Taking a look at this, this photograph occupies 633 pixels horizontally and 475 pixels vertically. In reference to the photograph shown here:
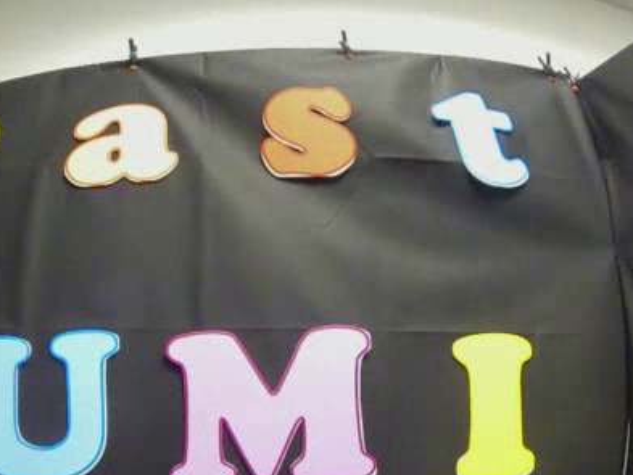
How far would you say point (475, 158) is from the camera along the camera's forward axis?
3.626 feet

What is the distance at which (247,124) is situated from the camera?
1.100 m

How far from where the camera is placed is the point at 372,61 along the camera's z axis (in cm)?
123.8

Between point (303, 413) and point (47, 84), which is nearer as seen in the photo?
point (303, 413)

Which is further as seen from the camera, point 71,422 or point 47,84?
point 47,84

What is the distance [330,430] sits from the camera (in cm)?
81.0

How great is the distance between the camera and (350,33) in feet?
4.663

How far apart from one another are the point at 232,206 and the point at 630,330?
0.837 metres

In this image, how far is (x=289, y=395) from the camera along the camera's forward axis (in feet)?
2.732

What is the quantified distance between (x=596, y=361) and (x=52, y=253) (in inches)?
42.44

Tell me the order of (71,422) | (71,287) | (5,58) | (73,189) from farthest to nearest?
(5,58), (73,189), (71,287), (71,422)

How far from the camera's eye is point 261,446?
0.785 meters

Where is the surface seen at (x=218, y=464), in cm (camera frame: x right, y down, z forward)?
(-15.1, 41.6, 76.2)

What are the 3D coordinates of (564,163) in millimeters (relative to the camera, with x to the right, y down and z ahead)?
(583, -232, 1140)

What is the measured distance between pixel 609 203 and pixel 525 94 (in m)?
0.380

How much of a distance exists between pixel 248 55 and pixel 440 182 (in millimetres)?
566

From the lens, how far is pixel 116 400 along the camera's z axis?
79.5cm

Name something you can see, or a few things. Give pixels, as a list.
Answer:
- cable (625, 459)
